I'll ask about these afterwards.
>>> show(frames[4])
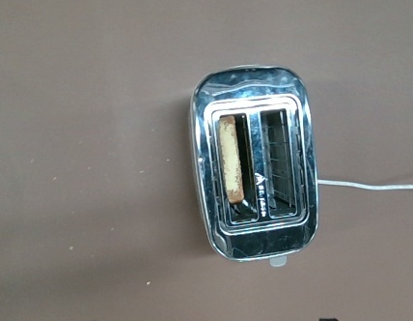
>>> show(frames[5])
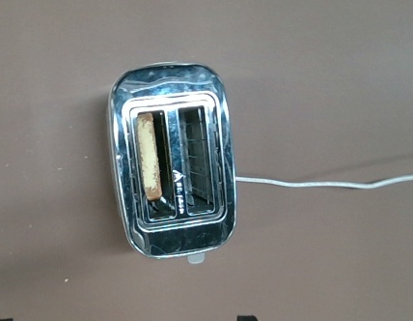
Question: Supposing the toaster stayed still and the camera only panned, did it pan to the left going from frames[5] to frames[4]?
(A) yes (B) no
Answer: (A)

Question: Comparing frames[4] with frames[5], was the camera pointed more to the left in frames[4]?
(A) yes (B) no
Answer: (A)

